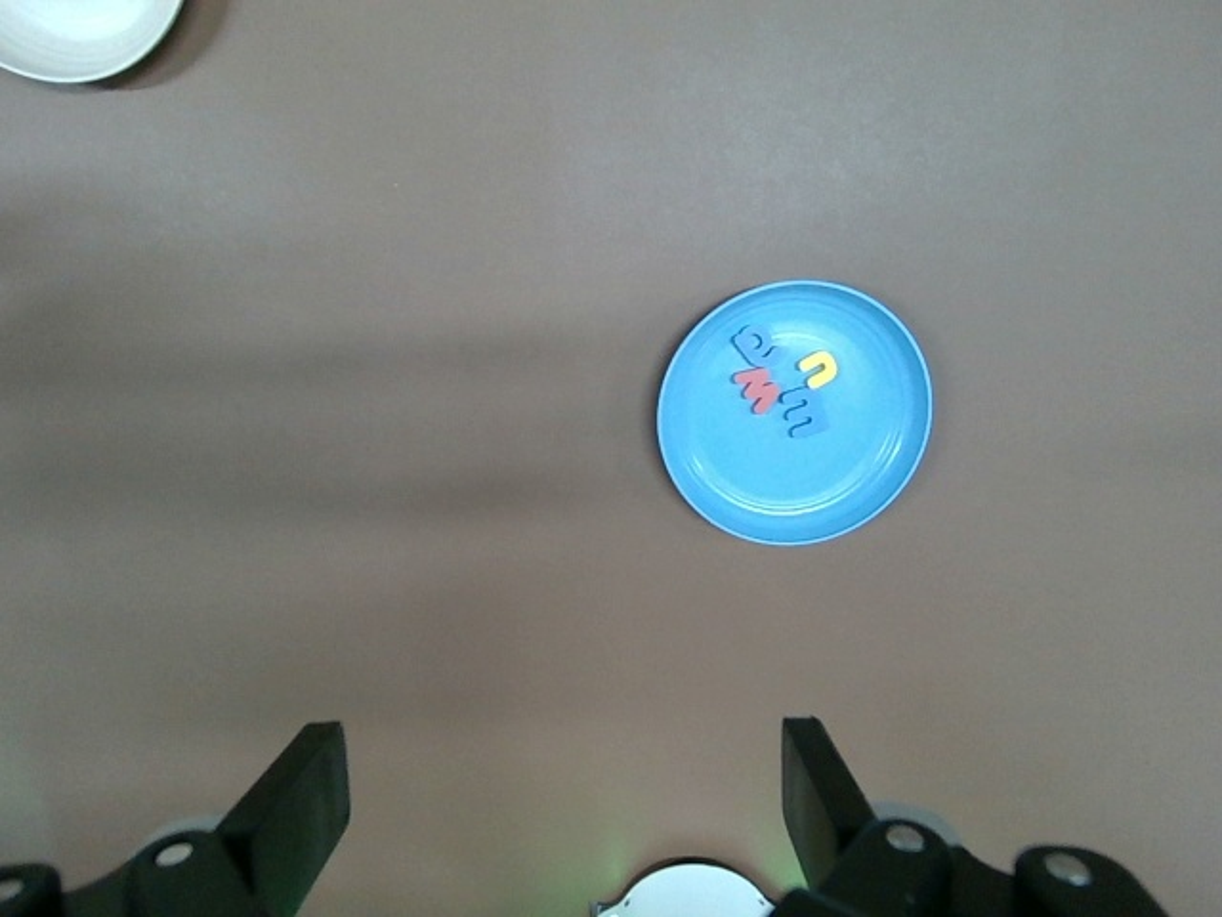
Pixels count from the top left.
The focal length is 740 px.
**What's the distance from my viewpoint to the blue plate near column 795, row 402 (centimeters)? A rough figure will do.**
It's 55 cm away.

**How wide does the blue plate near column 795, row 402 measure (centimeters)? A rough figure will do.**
My estimate is 20 cm.

